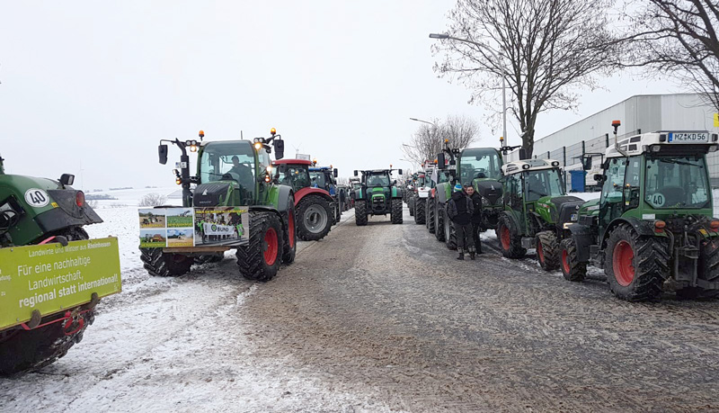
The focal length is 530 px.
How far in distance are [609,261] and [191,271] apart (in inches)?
271

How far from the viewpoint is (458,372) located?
427cm

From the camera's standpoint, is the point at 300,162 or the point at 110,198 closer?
the point at 300,162

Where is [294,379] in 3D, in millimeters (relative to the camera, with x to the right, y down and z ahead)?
(-516, 1368, 4164)

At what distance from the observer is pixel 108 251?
415cm

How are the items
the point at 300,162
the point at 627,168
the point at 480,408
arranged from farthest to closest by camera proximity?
the point at 300,162 → the point at 627,168 → the point at 480,408

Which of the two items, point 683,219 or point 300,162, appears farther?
point 300,162

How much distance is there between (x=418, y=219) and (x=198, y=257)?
39.9 ft

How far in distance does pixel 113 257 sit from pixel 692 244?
6450mm

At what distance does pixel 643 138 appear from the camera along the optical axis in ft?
22.5

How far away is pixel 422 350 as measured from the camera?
4.85 meters

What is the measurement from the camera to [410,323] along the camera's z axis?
229 inches

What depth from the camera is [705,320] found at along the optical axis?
224 inches

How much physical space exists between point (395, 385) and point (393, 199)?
60.4 feet

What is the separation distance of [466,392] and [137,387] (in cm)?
250

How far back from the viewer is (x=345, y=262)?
10.7 m

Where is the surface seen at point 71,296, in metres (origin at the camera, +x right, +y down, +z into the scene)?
(-2.03, 0.63, 3.71)

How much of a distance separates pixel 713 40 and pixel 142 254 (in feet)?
42.3

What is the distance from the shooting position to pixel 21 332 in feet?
13.6

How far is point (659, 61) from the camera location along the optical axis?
1338 centimetres

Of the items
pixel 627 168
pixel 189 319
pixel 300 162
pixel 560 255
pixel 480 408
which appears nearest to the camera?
pixel 480 408

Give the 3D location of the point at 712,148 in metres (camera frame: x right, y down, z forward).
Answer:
(4.56, -0.74, 6.79)

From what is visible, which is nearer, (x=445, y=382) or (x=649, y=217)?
(x=445, y=382)
